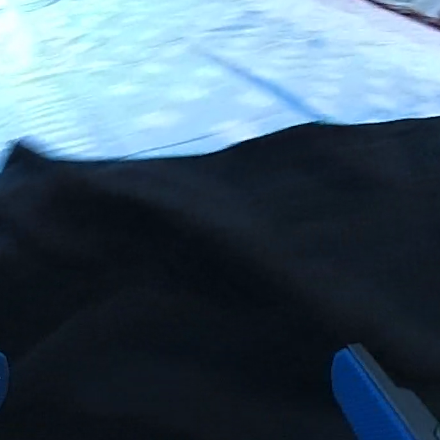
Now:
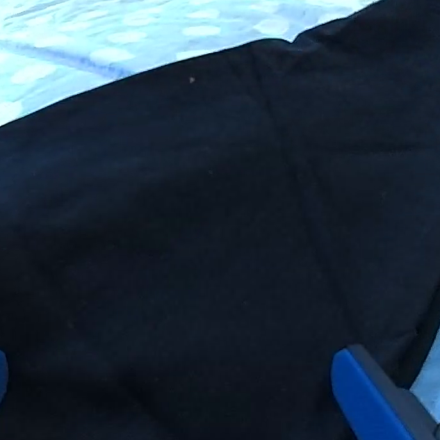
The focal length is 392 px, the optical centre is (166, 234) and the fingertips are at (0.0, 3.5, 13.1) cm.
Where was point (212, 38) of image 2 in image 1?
[391, 109]
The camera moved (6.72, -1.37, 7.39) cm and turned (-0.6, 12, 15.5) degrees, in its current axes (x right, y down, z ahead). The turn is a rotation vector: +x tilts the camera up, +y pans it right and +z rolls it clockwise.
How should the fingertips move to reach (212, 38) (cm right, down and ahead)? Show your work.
Match in image 1: (391, 109)
Lens distortion: too large to triangulate
Depth ≈ 26.8 cm
Right of the camera ≈ 3.5 cm
Down from the camera ≈ -14.8 cm
Offset = (right, down, depth) - fingertips = (3.5, -14.8, 26.8) - (0.0, 3.5, 13.1) = (3.5, -18.3, 13.7) cm
Between the fingers? no
